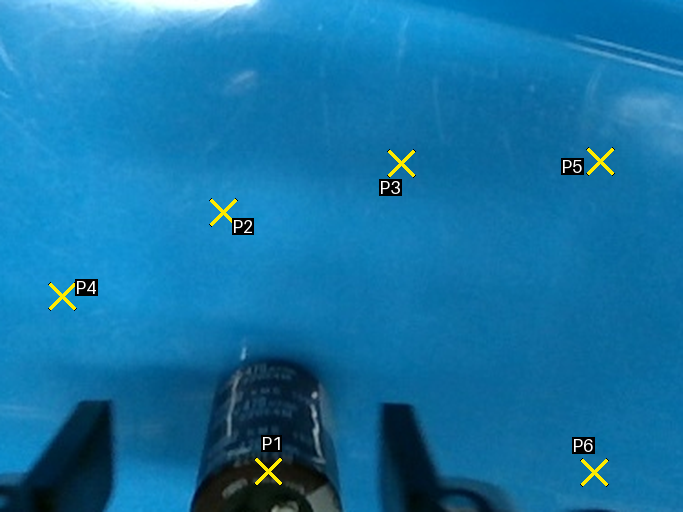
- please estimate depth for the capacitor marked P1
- 14.1 cm
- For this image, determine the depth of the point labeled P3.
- 16.3 cm
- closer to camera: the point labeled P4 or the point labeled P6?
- the point labeled P4
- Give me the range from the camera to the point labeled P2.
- 16.4 cm
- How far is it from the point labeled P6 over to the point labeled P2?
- 11.7 cm
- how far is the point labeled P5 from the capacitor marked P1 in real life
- 10.1 cm
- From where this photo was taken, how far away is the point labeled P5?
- 16.7 cm
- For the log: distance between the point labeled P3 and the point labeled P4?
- 8.7 cm
